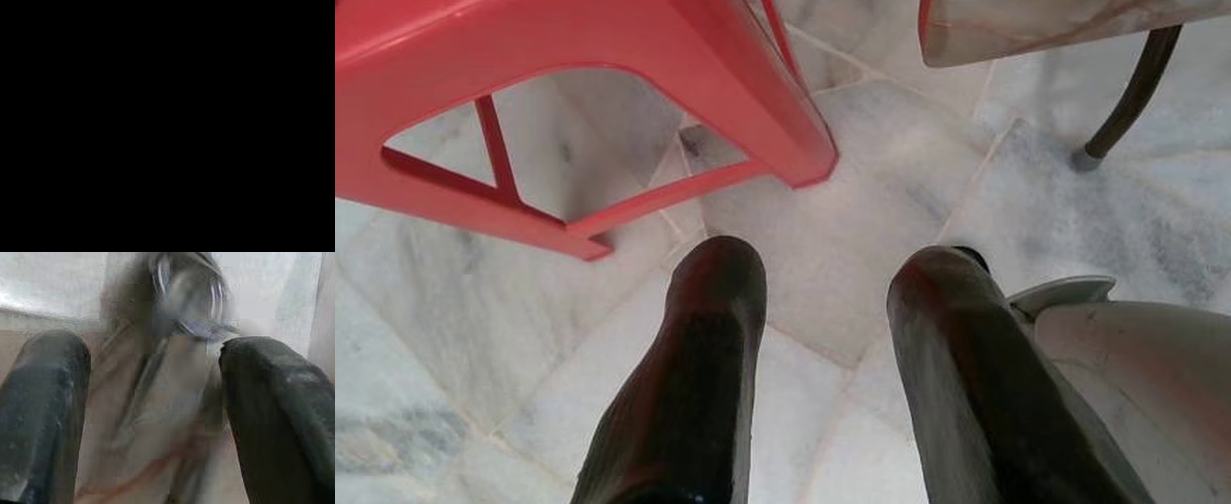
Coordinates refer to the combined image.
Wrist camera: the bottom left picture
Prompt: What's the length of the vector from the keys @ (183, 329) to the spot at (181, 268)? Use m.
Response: approx. 0.015 m

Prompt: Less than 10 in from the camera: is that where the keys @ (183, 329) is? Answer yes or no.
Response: yes

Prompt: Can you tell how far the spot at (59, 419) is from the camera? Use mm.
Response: approx. 67 mm

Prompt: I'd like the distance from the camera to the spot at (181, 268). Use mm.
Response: approx. 109 mm

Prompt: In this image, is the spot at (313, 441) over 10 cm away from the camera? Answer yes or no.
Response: no

